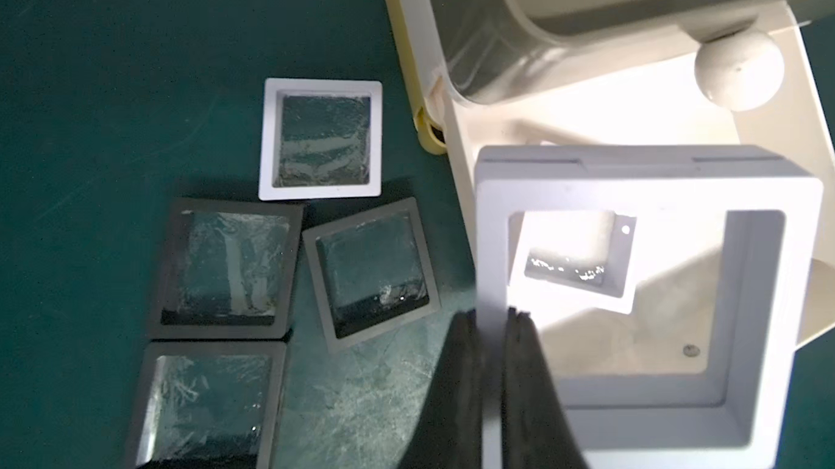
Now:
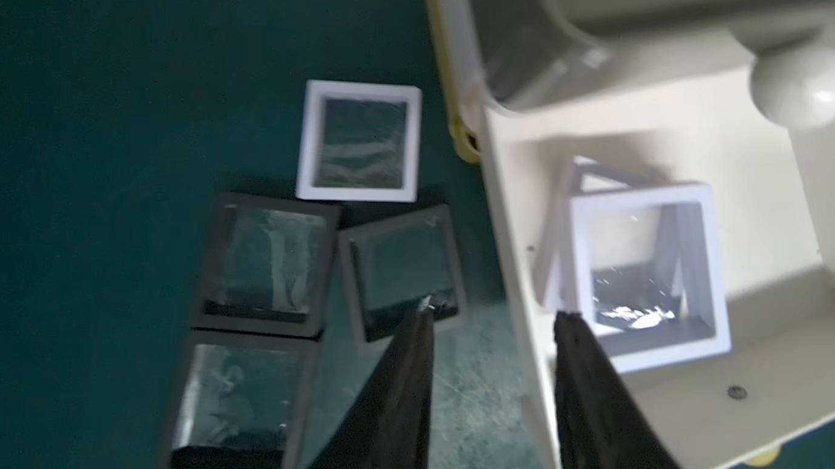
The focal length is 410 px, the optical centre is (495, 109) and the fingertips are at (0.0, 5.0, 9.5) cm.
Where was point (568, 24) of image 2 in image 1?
[529, 22]
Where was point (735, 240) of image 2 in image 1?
[681, 216]
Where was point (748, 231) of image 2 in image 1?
[694, 205]
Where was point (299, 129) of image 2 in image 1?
[258, 128]
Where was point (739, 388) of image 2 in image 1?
[693, 347]
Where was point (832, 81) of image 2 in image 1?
[767, 66]
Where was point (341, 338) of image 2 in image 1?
[310, 337]
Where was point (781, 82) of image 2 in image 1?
[722, 68]
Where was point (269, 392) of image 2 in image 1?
[237, 398]
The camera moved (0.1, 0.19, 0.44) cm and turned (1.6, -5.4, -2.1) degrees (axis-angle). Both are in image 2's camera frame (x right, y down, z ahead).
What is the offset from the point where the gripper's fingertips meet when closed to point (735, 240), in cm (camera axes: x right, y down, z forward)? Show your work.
Same point in image 1: (681, 216)
Lens distortion: small
With the camera's turn undone = (681, 216) rotated by (-1.6, 5.4, 2.1) degrees = (727, 242)
Shift in x = 727 − 735 = -8 px, too small to triangulate
Estimated depth ≈ 22.3 cm
Right of the camera ≈ 13.1 cm
Down from the camera ≈ 6.7 cm
From the fingertips = (right, down, depth) − fingertips = (13.1, 6.7, 22.3) − (0.0, 5.0, 9.5) = (13.1, 1.7, 12.8) cm
Between the fingers? no
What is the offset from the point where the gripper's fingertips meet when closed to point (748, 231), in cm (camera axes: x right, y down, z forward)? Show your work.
Same point in image 1: (694, 205)
Lens distortion: small
With the camera's turn undone = (694, 205) rotated by (-1.6, 5.4, 2.1) degrees = (742, 231)
Shift in x = 742 − 748 = -6 px, too small to triangulate
Estimated depth ≈ 22.5 cm
Right of the camera ≈ 13.9 cm
Down from the camera ≈ 6.3 cm
From the fingertips = (right, down, depth) − fingertips = (13.9, 6.3, 22.5) − (0.0, 5.0, 9.5) = (13.9, 1.3, 13.0) cm
Between the fingers? no
